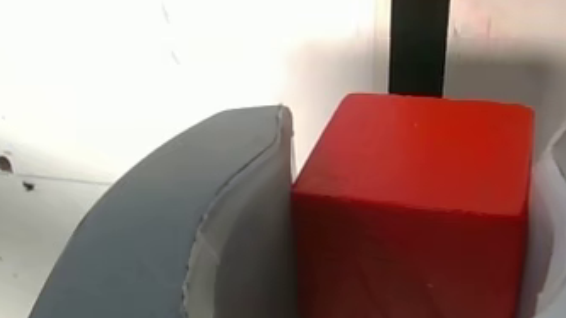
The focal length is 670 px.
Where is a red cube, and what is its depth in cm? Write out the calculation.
Position in the image: (412, 182)
Edge pixels: (292, 224), (526, 238)
Apparent size = sqrt((526 - 292)**2 + (238 - 224)**2) = 234 px
True size ~ 3.9 cm
Distance = focal length * true size / apparent size = 670 * 3.9 / 234 = 11.2 cm
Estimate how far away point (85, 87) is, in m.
0.254
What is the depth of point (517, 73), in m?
0.214
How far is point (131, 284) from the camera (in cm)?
8.2
